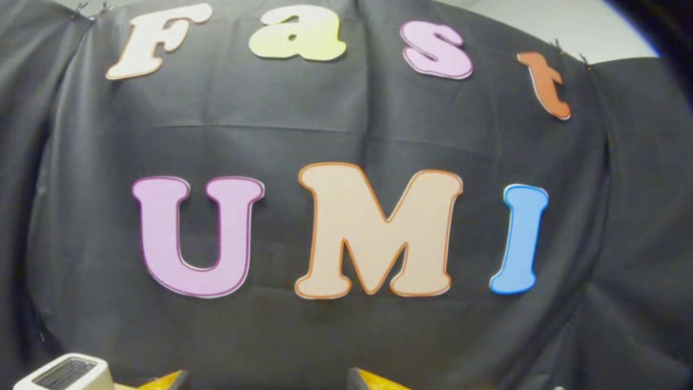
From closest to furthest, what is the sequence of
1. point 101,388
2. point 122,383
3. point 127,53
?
point 101,388, point 122,383, point 127,53

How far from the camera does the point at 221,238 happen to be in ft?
1.928

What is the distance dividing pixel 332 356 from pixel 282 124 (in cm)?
58.3

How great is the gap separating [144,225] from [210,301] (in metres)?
0.246

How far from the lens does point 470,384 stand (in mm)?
646

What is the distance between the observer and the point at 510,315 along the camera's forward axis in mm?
675

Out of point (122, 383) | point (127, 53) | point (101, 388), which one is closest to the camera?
point (101, 388)

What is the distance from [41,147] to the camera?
55.4 centimetres

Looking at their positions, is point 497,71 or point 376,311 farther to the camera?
point 497,71

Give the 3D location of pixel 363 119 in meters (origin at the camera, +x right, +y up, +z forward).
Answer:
(0.042, 0.185, 0.653)

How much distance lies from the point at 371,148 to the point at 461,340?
0.550m

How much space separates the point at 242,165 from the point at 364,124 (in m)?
0.272

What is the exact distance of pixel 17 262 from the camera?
1.514ft

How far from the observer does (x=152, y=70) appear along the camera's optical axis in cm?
63.8

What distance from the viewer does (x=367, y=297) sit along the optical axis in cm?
61.7

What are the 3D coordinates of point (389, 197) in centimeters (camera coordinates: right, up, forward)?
(8.8, -0.4, 63.5)

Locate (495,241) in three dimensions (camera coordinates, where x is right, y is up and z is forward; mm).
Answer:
(357, -105, 676)

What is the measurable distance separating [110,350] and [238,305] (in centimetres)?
40.2

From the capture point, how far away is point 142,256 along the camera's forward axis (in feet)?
1.863

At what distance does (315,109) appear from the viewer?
651 millimetres

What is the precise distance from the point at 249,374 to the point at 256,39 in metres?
0.928

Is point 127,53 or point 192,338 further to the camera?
point 127,53

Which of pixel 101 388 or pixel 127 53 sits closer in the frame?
pixel 101 388
